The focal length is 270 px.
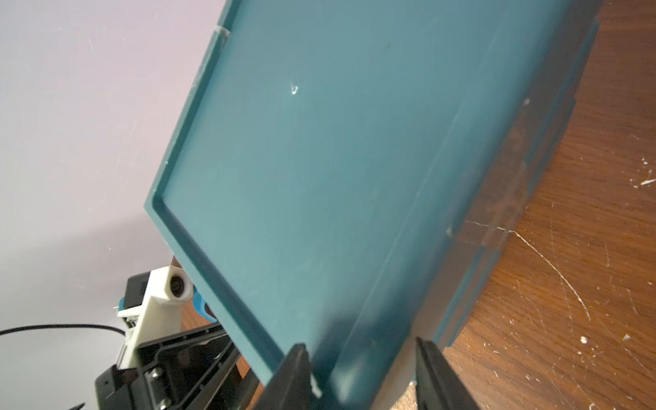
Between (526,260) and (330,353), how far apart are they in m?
0.24

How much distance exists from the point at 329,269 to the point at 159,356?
18.7cm

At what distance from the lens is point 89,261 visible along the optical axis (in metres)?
0.57

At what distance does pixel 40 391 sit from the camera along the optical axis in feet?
1.95

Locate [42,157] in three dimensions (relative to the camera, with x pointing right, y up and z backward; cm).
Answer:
(-46.2, 7.2, -47.9)

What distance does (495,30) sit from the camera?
0.08 meters

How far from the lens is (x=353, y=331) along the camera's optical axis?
8.2 centimetres

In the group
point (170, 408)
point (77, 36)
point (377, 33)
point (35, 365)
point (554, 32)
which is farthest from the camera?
point (35, 365)

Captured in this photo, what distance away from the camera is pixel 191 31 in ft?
1.82

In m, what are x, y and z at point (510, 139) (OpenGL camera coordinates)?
(0.056, 0.019, -0.079)

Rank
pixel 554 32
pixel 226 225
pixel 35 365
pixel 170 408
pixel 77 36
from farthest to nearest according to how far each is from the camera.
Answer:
pixel 35 365 > pixel 77 36 > pixel 170 408 > pixel 226 225 > pixel 554 32

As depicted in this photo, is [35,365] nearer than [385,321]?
No

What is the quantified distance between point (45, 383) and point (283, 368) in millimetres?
813

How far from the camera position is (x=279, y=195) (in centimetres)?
12.6

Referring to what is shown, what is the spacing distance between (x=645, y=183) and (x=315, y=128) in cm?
28.6

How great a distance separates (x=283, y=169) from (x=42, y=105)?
55.1cm

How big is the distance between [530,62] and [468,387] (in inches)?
11.06

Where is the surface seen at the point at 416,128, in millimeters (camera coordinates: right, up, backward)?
(30, 24, -89)

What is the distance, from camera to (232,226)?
142 mm

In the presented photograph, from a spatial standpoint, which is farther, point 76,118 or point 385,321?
point 76,118

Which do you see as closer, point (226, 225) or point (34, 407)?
point (226, 225)

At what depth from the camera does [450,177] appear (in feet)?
0.25

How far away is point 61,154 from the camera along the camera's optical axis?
1.617 ft
